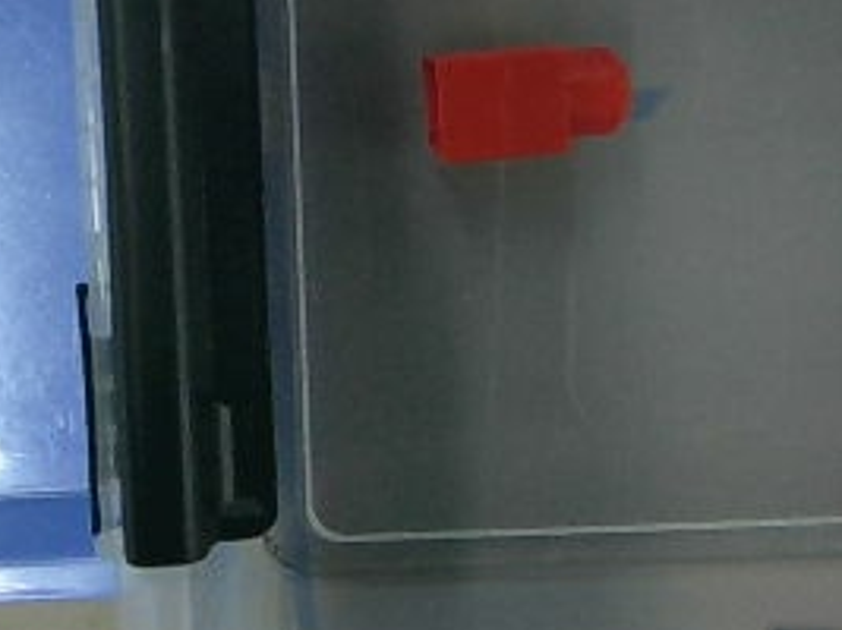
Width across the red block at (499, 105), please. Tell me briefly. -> 3.2 cm wide.
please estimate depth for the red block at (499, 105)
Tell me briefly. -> It's about 42.3 cm away.
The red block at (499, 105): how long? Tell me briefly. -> That's around 6.0 cm.
